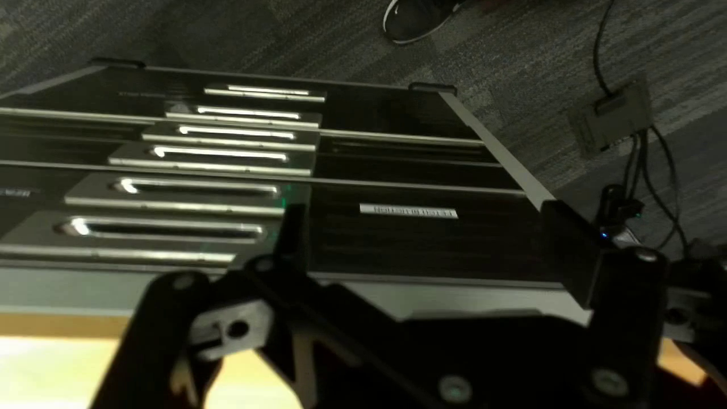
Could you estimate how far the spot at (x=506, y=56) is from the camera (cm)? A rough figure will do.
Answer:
119 centimetres
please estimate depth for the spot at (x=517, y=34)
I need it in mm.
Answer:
1163 millimetres
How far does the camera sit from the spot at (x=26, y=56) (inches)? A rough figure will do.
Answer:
43 inches
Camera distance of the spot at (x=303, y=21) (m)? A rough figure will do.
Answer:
1.10 metres
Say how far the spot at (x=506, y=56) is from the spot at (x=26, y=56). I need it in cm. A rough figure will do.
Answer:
129 centimetres
